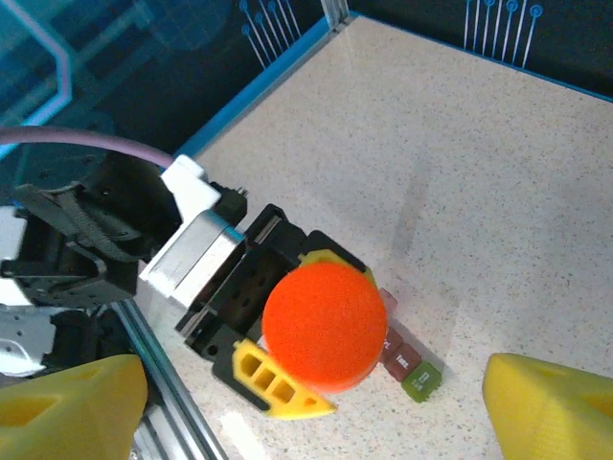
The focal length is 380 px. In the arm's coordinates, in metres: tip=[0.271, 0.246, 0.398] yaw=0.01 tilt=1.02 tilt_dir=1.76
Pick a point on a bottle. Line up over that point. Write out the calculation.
Bottle: pixel (325, 327)
Going straight down, the gripper lands at: (415, 434)
Gap right in the picture ≈ -0.009 m
Gap up in the picture ≈ 0.026 m
Picture right, in the arm's axes = (cos(yaw), sin(yaw)) = (cos(0.01), sin(0.01)) = (1.000, 0.010)
Picture up, in the arm's axes = (-sin(yaw), cos(yaw)) = (-0.010, 1.000)
Move = gap right × picture right + gap up × picture up = -0.009 × (1.000, 0.010) + 0.026 × (-0.010, 1.000) = (-0.009, 0.026) m
New position = tip + move = (0.271, 0.246) + (-0.009, 0.026) = (0.262, 0.272) m
Length of the move = √((-0.009)² + 0.026²) = 0.028 m
Lined up to begin with (within 0.02 m)? 0.028 ≥ 0.02, so no
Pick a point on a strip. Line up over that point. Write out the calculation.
Strip: pixel (409, 362)
Going straight down, the gripper lands at: (415, 434)
Gap right in the picture ≈ 0.005 m
Gap up in the picture ≈ 0.073 m
Picture right, in the arm's axes = (cos(yaw), sin(yaw)) = (cos(0.01), sin(0.01)) = (1.000, 0.010)
Picture up, in the arm's axes = (-sin(yaw), cos(yaw)) = (-0.010, 1.000)
Move = gap right × picture right + gap up × picture up = 0.005 × (1.000, 0.010) + 0.073 × (-0.010, 1.000) = (0.004, 0.073) m
New position = tip + move = (0.271, 0.246) + (0.004, 0.073) = (0.275, 0.319) m
Length of the move = √(0.004² + 0.073²) = 0.073 m
Lined up to begin with (within 0.02 m)? 0.073 ≥ 0.02, so no
